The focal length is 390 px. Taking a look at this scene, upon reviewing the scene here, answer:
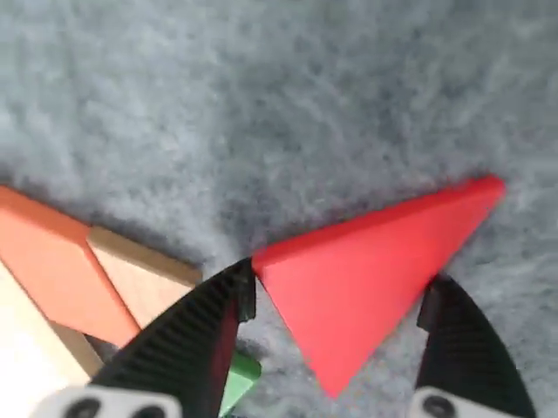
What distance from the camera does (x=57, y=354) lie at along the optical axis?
133mm

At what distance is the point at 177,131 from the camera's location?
4.00 inches

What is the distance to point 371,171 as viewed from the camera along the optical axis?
0.105 m

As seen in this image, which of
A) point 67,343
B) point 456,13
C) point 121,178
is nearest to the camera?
point 456,13

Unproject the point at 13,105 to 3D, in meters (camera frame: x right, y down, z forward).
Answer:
(-0.069, -0.026, 0.099)

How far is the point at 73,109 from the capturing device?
0.099 meters

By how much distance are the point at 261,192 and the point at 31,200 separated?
0.212 feet

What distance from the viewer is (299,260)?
11.3 centimetres

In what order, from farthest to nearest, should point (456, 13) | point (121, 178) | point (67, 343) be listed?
point (67, 343), point (121, 178), point (456, 13)

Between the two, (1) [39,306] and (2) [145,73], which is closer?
(2) [145,73]

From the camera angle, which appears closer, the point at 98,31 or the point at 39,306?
the point at 98,31

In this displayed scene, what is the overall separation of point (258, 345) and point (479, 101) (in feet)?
0.344

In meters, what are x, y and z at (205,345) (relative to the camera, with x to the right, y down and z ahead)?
(-0.019, 0.032, 0.092)

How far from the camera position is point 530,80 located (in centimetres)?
9.2

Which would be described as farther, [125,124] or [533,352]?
[533,352]

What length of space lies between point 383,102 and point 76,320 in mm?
114

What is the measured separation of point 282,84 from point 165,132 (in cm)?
3.3

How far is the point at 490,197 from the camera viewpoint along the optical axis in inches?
4.05

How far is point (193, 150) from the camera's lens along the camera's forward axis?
0.341ft

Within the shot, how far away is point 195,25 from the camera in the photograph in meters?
0.088

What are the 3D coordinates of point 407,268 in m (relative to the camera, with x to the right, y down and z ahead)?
(0.035, 0.017, 0.116)

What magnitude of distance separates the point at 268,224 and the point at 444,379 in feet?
0.194

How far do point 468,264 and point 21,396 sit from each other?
17.7 centimetres
